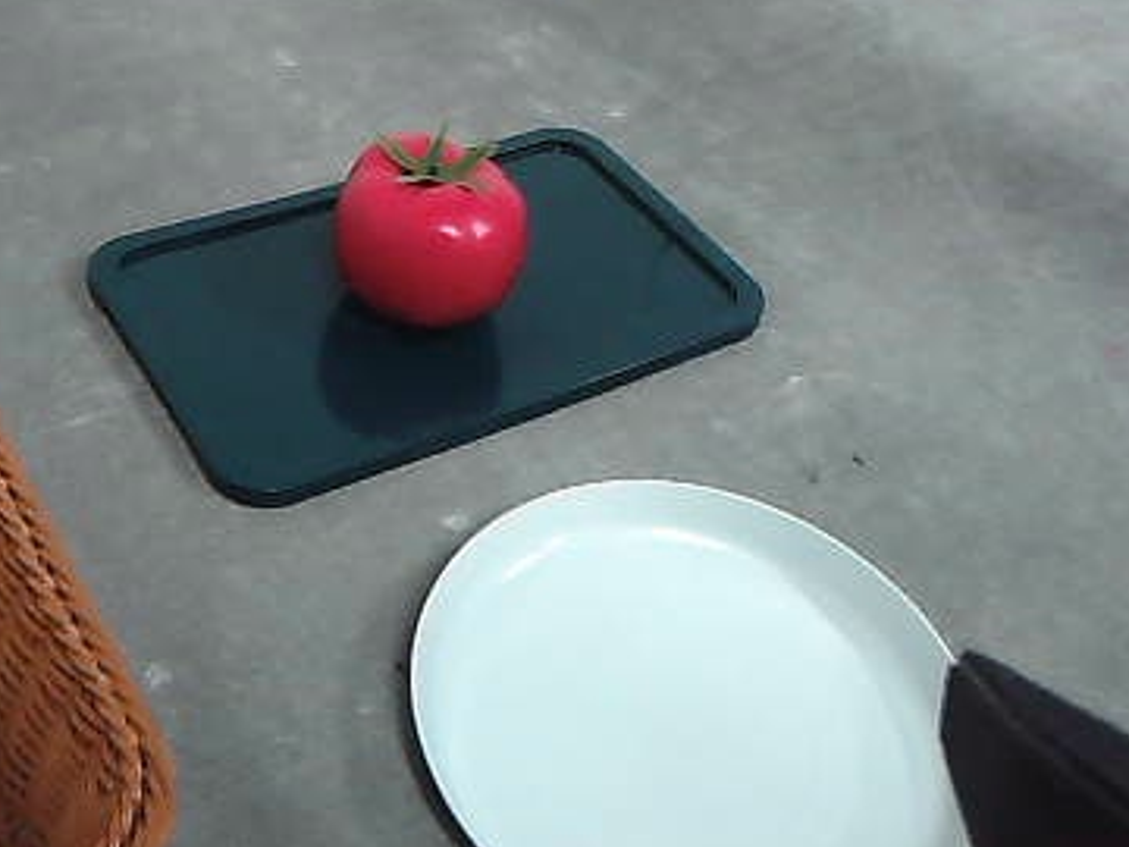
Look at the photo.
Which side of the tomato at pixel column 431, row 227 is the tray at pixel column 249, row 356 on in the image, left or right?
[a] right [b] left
b
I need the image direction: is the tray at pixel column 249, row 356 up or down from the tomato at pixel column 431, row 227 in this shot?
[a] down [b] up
a
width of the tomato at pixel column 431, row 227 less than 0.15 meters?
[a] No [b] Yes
b
